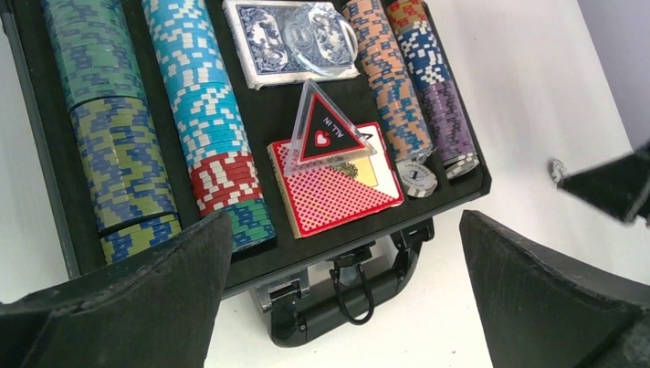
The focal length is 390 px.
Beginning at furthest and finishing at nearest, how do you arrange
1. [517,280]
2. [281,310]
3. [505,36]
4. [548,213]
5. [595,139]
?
[595,139] > [505,36] > [548,213] > [281,310] > [517,280]

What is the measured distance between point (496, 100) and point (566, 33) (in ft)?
0.896

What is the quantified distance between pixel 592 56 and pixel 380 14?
53.4 centimetres

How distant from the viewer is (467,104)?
45.5 cm

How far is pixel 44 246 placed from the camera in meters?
0.242

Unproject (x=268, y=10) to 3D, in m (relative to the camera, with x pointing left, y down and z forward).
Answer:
(0.041, -0.126, 0.284)

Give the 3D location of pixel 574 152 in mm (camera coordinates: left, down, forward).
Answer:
(-364, -46, 545)

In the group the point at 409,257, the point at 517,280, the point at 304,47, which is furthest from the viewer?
the point at 409,257

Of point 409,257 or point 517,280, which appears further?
point 409,257

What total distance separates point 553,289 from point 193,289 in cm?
9.2

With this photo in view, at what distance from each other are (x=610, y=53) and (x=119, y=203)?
0.833 m

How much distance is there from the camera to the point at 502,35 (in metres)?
0.527

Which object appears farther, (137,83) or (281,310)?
(281,310)

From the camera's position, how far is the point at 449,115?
336 millimetres

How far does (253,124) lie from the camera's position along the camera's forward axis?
0.866 ft

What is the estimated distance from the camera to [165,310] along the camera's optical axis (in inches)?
3.84

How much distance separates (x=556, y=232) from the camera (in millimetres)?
478

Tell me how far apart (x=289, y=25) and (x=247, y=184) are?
4.98 inches

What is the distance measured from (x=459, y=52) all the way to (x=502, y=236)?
1.384ft

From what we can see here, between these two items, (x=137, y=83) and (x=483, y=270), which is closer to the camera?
(x=483, y=270)

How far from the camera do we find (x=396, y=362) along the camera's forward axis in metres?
0.332

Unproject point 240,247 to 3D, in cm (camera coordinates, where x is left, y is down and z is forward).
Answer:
(5.0, 3.8, 23.9)

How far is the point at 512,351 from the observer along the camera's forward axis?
3.97 inches
